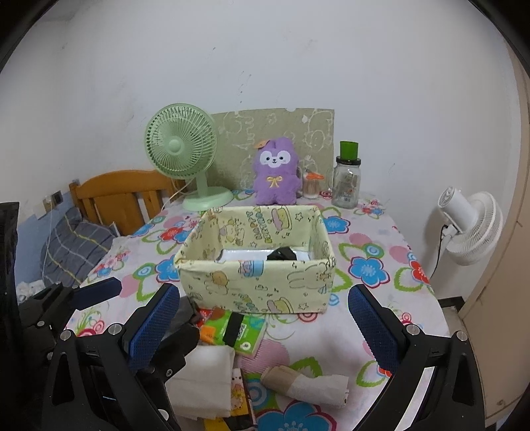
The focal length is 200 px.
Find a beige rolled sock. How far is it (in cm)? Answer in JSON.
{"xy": [304, 381], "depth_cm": 16.8}
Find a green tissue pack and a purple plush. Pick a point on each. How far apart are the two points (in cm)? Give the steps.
Green tissue pack: at (238, 330), depth ≈ 22.8 cm
Purple plush: at (276, 172), depth ≈ 56.9 cm
Gap in the image plane ≈ 29.0 cm
Depth gap = 56.9 - 22.8 = 34.1 cm
Straight-line distance = √(gap in the image plane² + depth gap²) = √(29.0² + 34.1²) = 44.8 cm
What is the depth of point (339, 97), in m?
0.524
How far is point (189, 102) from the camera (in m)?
0.605
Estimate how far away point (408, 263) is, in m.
0.329
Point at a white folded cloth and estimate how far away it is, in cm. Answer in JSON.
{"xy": [201, 378], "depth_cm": 15.2}
